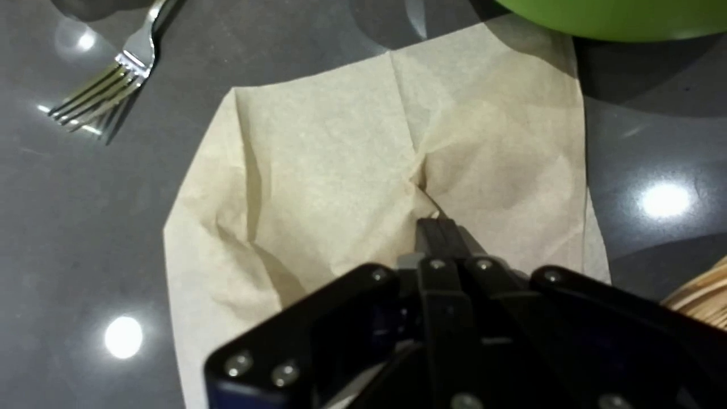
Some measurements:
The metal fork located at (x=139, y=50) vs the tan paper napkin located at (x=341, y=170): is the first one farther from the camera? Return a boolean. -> True
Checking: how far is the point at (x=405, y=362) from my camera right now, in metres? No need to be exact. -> Roughly 0.09 m
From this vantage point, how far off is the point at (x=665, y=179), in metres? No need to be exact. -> Roughly 0.19 m
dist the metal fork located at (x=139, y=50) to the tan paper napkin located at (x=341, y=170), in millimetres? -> Roughly 145 mm
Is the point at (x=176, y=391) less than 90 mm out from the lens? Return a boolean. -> False
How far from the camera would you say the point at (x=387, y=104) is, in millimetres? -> Roughly 211 mm
